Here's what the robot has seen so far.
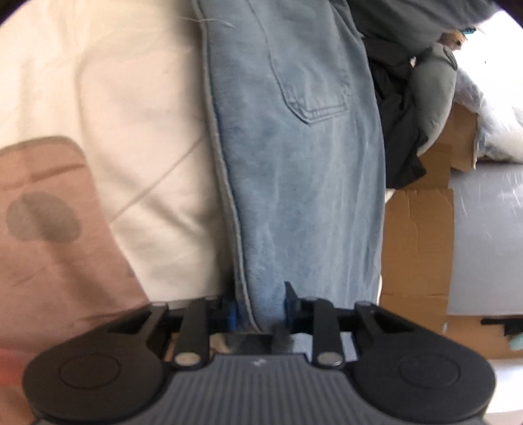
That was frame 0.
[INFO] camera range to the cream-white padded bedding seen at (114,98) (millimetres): 81
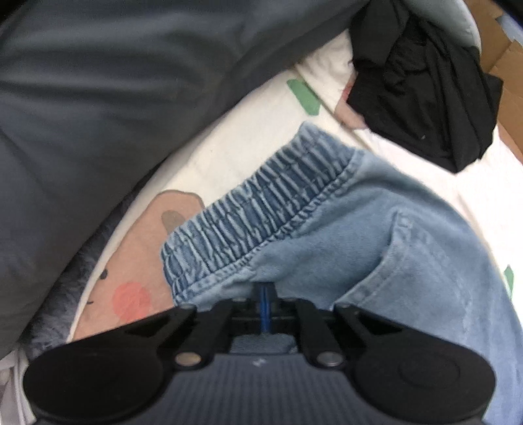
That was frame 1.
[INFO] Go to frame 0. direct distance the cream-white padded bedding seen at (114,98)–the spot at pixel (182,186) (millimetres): 55
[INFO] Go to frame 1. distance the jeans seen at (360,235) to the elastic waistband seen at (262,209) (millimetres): 62
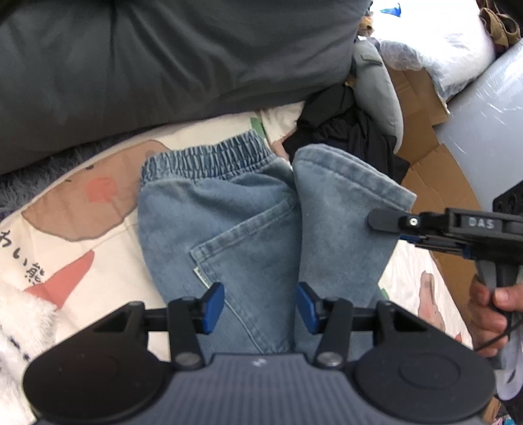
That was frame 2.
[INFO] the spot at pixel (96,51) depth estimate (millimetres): 139
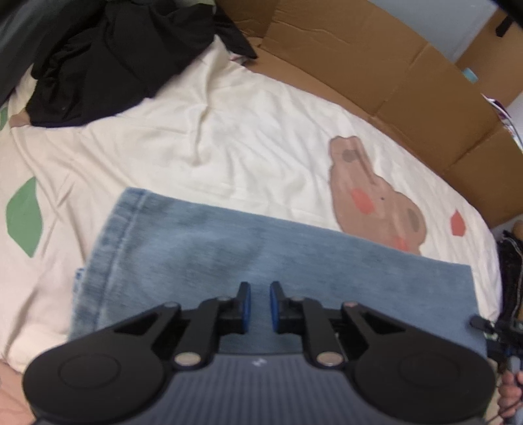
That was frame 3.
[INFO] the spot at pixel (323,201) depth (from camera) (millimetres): 258
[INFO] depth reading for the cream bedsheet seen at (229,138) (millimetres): 257
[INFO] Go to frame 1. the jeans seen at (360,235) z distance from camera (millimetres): 139
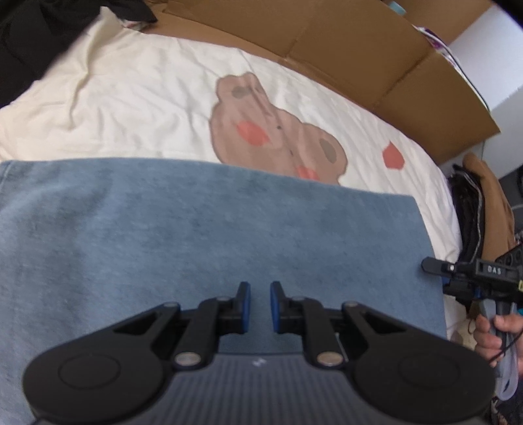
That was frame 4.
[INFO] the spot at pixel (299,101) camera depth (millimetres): 316
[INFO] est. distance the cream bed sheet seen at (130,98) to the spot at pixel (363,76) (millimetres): 385
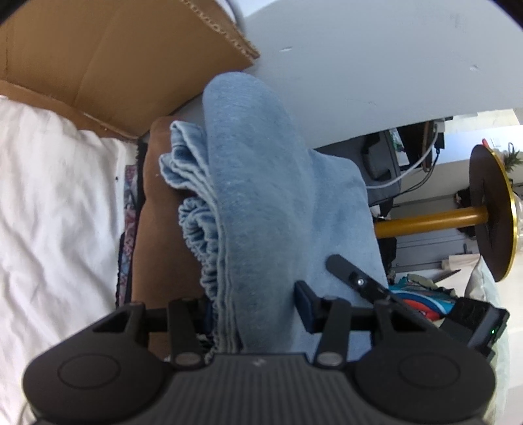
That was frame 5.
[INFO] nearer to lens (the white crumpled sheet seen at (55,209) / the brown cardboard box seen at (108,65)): brown cardboard box
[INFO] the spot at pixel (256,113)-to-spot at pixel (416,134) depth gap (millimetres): 348
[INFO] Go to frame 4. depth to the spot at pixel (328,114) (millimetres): 333
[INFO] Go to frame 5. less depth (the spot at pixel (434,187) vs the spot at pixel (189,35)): spot at pixel (189,35)
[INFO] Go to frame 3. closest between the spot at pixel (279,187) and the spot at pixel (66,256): spot at pixel (66,256)
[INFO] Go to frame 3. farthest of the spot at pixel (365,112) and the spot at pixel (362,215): spot at pixel (365,112)
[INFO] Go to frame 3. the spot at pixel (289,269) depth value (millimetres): 166
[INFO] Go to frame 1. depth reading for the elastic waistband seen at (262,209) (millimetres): 139
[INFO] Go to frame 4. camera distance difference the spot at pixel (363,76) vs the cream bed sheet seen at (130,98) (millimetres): 139
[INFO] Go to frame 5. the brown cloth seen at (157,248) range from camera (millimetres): 139
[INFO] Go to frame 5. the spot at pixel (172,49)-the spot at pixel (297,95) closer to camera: spot at pixel (172,49)
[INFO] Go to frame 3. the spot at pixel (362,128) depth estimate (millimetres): 351
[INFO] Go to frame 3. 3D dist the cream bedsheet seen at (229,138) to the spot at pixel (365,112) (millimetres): 331
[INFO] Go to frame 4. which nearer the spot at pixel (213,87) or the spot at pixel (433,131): spot at pixel (213,87)
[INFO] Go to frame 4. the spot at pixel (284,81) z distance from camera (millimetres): 321
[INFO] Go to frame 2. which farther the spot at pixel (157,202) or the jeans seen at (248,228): jeans seen at (248,228)
